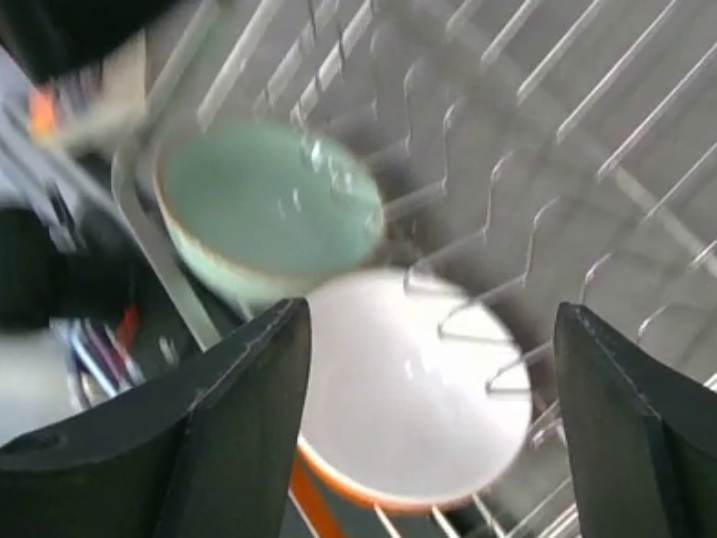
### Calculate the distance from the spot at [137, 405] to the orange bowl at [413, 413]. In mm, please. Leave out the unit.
241

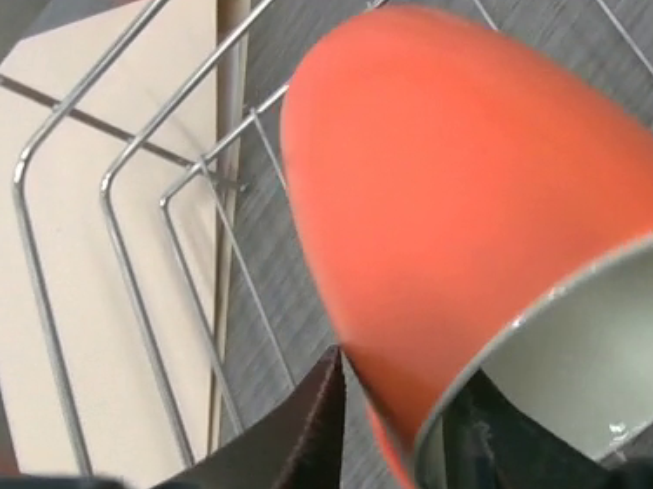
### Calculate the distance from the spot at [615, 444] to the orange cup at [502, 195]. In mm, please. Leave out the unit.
79

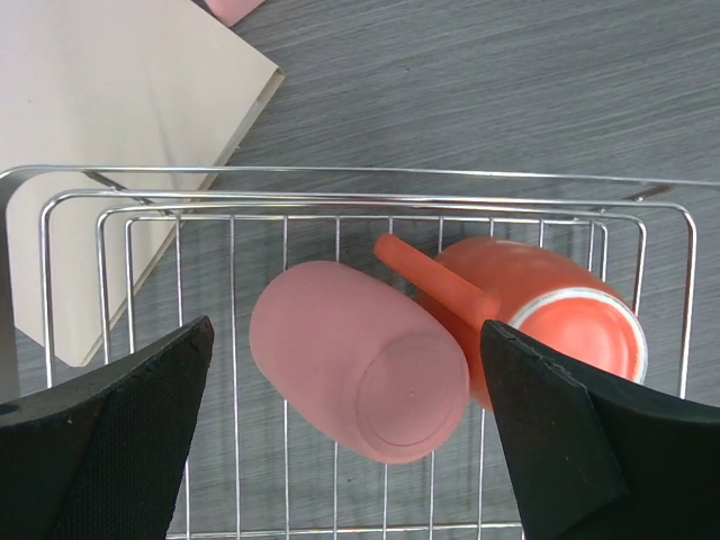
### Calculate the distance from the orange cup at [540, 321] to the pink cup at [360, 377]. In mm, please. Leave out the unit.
65

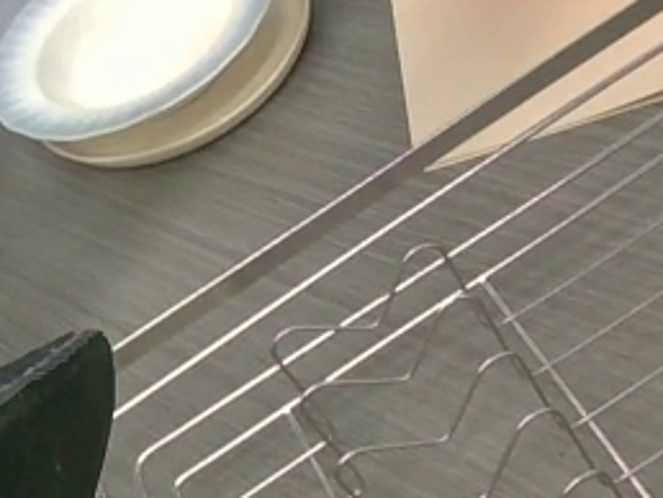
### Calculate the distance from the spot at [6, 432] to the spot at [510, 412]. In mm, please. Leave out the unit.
362

